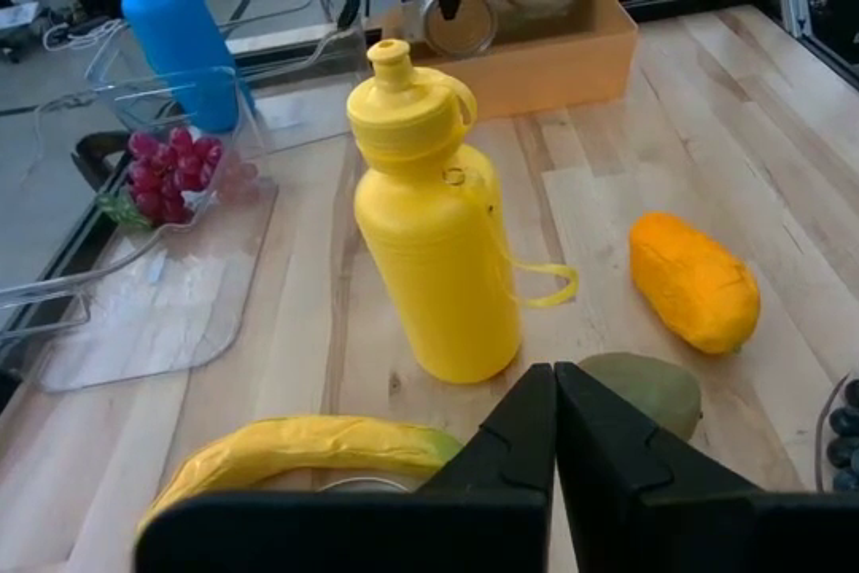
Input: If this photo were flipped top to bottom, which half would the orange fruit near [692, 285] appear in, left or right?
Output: Right
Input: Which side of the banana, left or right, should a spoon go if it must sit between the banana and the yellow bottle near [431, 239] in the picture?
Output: Right
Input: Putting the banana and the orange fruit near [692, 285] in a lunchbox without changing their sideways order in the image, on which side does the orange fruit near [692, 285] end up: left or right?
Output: Right
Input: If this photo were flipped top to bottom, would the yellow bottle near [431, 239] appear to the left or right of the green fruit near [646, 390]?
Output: Left
